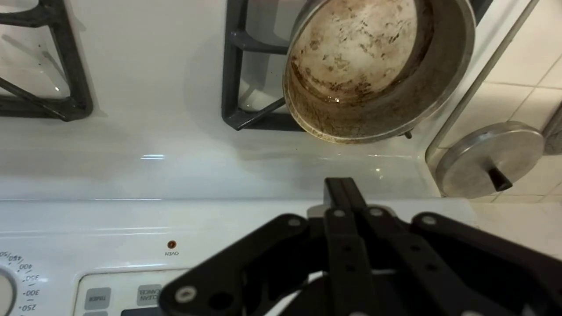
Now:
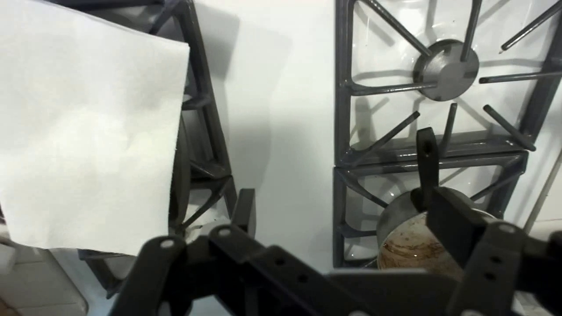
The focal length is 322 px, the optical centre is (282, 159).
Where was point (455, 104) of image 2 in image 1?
out of view
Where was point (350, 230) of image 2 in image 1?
[250, 39]
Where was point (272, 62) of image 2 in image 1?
out of view
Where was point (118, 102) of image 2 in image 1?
out of view
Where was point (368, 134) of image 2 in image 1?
out of view
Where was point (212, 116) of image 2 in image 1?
out of view
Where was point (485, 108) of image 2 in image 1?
out of view
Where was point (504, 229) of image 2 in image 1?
on the gripper
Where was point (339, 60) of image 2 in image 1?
out of view
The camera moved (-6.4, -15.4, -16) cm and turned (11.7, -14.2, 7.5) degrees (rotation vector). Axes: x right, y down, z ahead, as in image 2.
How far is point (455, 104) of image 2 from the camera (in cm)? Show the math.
Same point in image 1: out of view, so can't triangulate
Depth by eye ≈ 39.2 cm
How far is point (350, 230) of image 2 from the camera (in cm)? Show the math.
Same point in image 1: (250, 39)
Lens distortion: small
Without the rotation = (250, 39) rotated by (-11.7, 14.2, -7.5) degrees = (319, 109)
Shift in y = 109 − 230 = -121 px
Pixels from centre = 109 − 159 = -50 px
Depth = (focal length × move down − pixels from centre × move ahead) ÷ shift = (322 × (-15.4) − (-50) × (-16)) ÷ (-121) = (-4958.8 − 800) ÷ (-121) = -5758.8 ÷ (-121) = 47.6 cm
